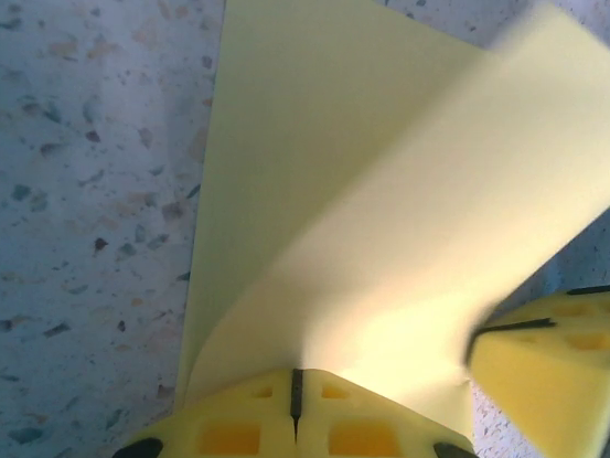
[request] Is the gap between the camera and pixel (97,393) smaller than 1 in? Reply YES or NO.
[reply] NO.
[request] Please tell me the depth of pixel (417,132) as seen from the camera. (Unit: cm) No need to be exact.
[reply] About 9 cm.
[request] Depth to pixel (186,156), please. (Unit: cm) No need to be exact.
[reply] About 7 cm.
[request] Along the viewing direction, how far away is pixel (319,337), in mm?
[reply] About 93 mm.
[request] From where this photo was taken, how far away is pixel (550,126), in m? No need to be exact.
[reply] About 0.12 m.
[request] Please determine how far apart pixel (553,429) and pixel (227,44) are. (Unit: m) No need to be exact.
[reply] About 0.12 m.
